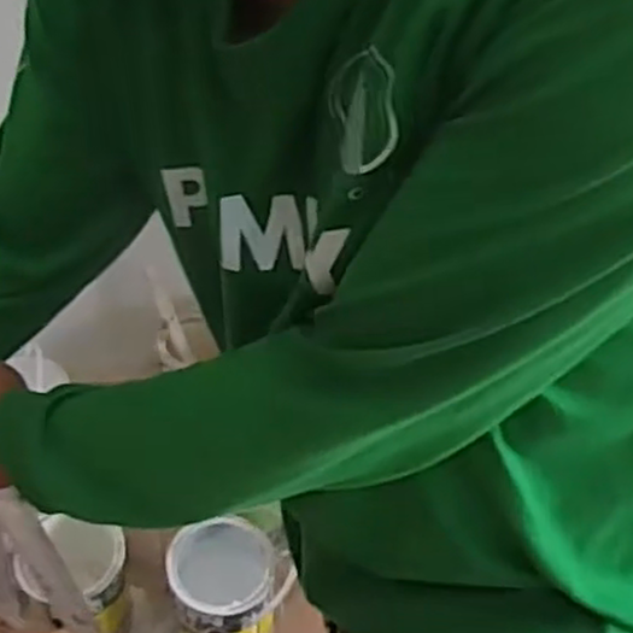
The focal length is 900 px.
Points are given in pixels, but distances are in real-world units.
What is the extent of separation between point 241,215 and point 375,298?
0.127m

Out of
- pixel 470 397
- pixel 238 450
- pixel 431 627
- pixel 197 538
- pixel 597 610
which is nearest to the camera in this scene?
pixel 470 397

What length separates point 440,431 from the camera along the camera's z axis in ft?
1.439

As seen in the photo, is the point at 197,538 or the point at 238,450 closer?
the point at 238,450

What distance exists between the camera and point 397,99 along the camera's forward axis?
0.350m

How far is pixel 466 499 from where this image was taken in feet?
1.764

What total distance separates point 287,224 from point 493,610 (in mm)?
275

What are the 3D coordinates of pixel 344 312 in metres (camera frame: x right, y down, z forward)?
(0.012, -0.003, 0.430)

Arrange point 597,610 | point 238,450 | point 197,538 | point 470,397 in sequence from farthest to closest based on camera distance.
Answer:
point 197,538 → point 597,610 → point 238,450 → point 470,397

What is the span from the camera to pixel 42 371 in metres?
1.523

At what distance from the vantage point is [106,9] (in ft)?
1.634

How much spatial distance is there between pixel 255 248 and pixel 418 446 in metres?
0.145

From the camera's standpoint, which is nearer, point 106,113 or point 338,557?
point 106,113

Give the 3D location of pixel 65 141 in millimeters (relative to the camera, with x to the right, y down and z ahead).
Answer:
(-166, -115, 574)

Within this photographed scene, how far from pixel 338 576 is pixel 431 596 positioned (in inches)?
2.72

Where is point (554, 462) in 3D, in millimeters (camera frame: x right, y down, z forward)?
(128, 77, 522)

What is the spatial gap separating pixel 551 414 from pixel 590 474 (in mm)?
57

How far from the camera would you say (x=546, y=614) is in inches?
22.51

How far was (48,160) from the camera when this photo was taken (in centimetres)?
58.0

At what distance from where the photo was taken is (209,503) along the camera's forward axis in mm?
506

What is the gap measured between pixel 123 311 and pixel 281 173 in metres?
1.375

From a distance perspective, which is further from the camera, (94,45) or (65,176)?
(65,176)

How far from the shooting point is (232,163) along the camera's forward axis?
46.8 cm
